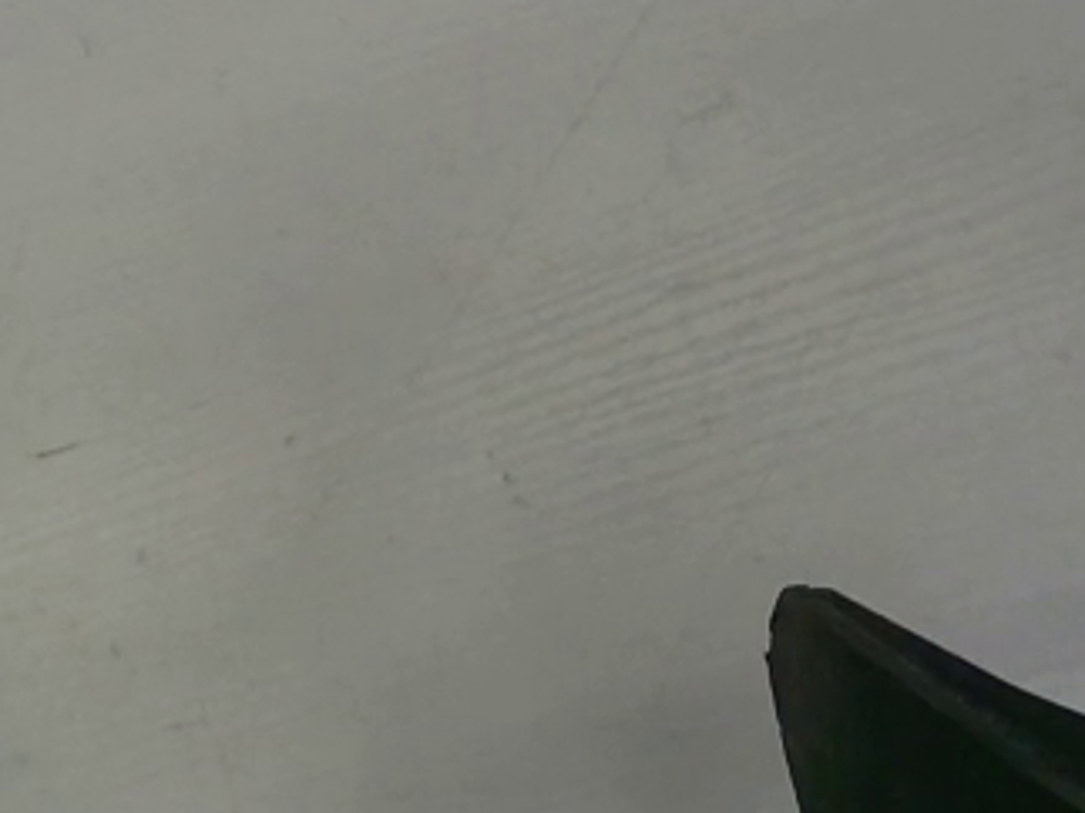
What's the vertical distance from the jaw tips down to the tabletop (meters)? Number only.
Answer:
0.099
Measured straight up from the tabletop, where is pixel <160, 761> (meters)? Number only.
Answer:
0.000
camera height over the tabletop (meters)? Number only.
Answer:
0.244
